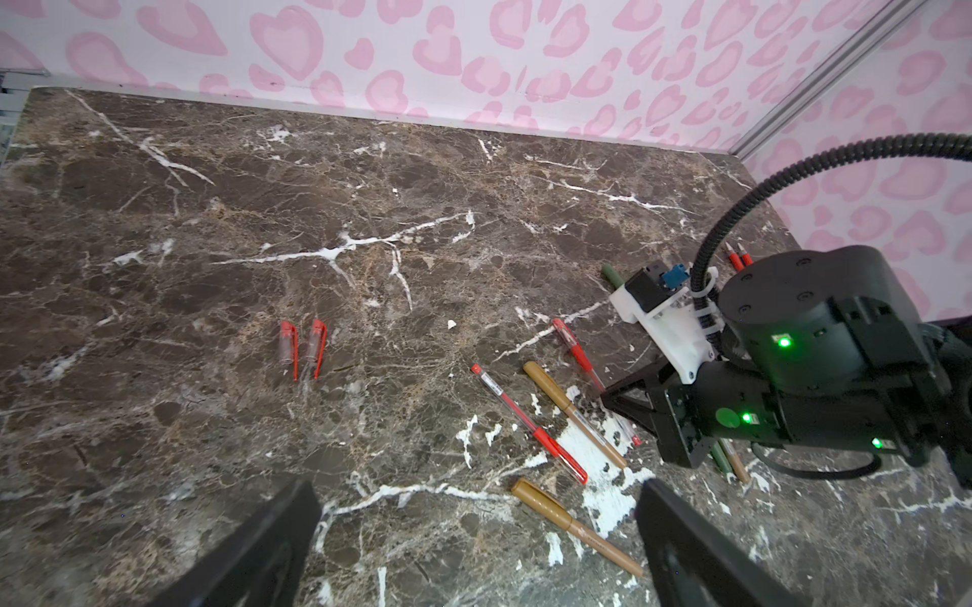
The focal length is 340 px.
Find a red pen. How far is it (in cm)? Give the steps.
Pixel: (538, 431)
Edges: (472, 367), (587, 480)
Size in pixels = sqrt((587 - 472)^2 + (480 - 367)^2) = 161 px
Physical size ≈ 14.8 cm
Depth = focal length * physical size / size in pixels = 340 * 14.8 / 161 = 31.3 cm
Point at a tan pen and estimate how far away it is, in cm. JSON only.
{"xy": [531, 367], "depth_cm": 35.6}
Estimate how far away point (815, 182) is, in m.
0.676
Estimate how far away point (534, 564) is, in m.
0.289
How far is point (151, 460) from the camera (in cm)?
24.3
